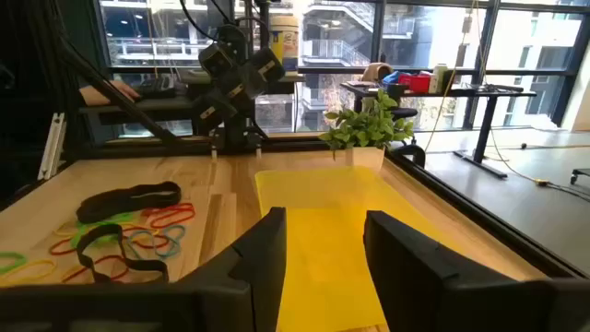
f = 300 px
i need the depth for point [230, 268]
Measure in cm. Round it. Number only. 6
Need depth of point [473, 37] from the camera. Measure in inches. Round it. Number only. 139
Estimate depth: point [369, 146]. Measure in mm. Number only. 573
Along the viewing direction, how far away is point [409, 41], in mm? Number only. 3475
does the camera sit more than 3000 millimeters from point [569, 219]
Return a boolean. False
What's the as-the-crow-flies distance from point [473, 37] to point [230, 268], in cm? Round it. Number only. 433
